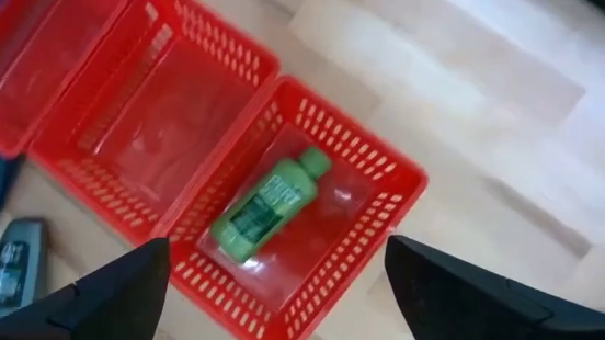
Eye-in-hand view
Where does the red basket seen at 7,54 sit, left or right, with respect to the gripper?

Left

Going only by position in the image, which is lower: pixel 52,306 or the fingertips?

Pixel 52,306

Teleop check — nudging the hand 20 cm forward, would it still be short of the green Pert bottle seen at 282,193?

No

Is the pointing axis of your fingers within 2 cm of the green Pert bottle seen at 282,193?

No

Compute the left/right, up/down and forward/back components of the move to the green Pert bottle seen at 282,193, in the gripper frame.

1.0 cm to the right; 3.1 cm down; 14.2 cm forward

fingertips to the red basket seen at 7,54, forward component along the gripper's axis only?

22.9 cm

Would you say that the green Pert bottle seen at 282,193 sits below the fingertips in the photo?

No

